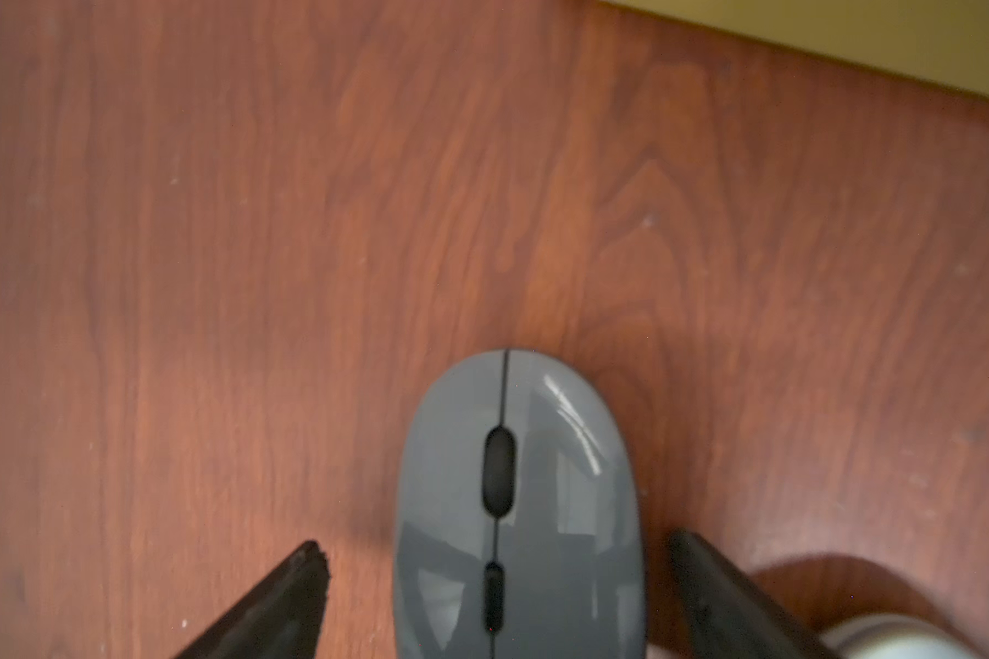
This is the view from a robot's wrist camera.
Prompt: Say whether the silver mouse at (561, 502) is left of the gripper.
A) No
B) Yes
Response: A)

